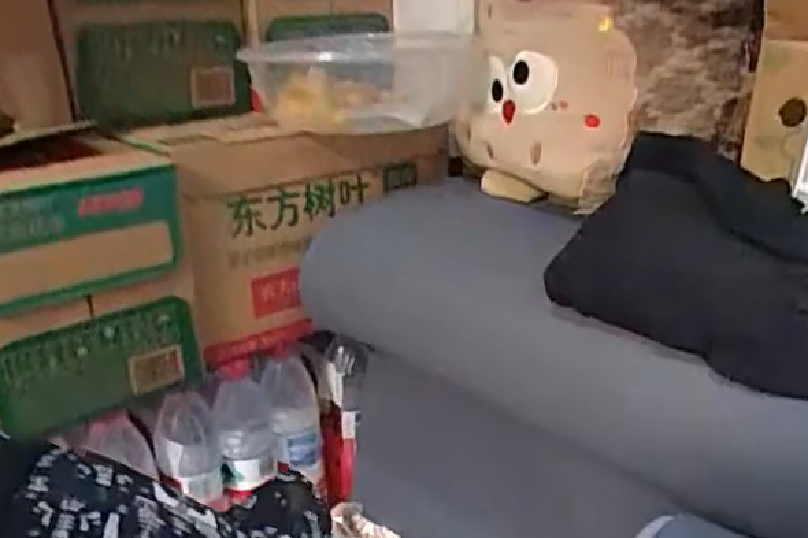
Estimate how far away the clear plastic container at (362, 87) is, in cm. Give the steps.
Opposite edges: (252, 87), (488, 75)
True span ≈ 22.4 cm
Span in pixels = √((488 − 252)² + (87 − 75)²) = 236 px
Focal length ≈ 840 px
Depth = focal length × true span ÷ span in pixels = 840 × 22.4 ÷ 236 = 79.7 cm
